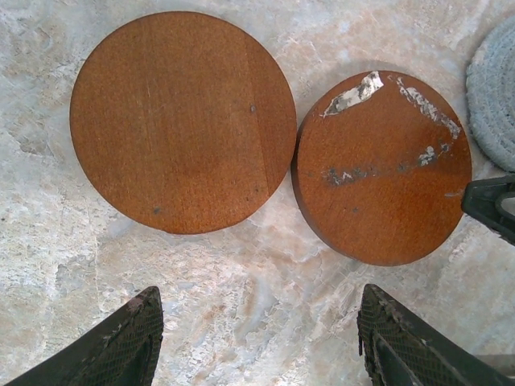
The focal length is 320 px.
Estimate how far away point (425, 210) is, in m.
0.18
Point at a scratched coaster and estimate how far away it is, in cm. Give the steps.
Location: (382, 165)
Endpoints: (358, 260), (405, 74)
Span in the image = sqrt((405 - 358)^2 + (260 - 74)^2) = 192 px
Actual span: about 10.8 cm
Depth = focal length * actual span / span in the image = 320 * 10.8 / 192 = 18.0 cm
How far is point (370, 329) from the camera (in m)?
0.09
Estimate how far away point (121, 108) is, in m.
0.15
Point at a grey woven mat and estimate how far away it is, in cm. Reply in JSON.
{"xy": [494, 88], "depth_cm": 19.7}
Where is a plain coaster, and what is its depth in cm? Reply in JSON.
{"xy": [184, 121], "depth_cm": 15.3}
